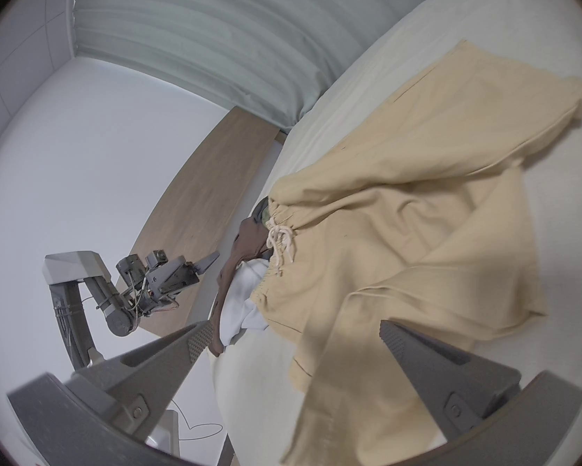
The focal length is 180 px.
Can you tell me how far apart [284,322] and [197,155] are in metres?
1.085

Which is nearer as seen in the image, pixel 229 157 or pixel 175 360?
pixel 175 360

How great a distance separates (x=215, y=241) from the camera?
89.9 cm

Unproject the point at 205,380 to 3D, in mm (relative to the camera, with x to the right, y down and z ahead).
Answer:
(-433, 739, 707)

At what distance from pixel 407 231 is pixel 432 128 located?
3.24 inches

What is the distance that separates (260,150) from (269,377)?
1220 mm

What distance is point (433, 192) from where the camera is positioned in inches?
4.77

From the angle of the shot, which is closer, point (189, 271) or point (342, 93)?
point (189, 271)

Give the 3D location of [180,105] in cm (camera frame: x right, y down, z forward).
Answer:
(-82.3, -93.8, 104.0)

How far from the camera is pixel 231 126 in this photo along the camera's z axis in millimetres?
1100

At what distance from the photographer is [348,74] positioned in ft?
2.106

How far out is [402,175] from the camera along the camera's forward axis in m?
0.118

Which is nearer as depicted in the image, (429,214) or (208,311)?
(429,214)

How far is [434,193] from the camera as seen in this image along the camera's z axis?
121mm

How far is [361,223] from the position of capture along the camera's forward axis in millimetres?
166

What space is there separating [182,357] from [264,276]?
280 millimetres

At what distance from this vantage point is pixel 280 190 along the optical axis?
0.297 m

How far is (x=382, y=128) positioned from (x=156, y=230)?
0.998 m

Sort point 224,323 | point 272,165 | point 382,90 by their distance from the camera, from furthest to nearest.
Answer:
point 272,165 > point 224,323 > point 382,90

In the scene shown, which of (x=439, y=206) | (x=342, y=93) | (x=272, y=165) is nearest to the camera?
(x=439, y=206)

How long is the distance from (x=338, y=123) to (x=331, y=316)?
46.2cm

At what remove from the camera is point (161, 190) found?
0.873 metres

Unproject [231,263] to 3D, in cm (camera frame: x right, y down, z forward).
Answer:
(-15.4, 7.8, 45.5)
